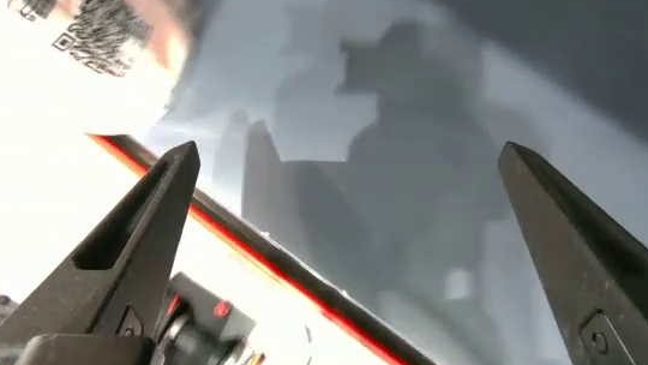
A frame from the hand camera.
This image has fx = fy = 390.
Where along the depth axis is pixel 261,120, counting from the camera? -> 19.0 cm
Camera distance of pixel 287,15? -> 19.1 cm
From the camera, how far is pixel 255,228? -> 18.7 cm
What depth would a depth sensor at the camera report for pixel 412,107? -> 18.6 cm
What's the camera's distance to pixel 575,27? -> 18.5 cm
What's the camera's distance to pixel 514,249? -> 18.3 cm
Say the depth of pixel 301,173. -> 18.7 cm
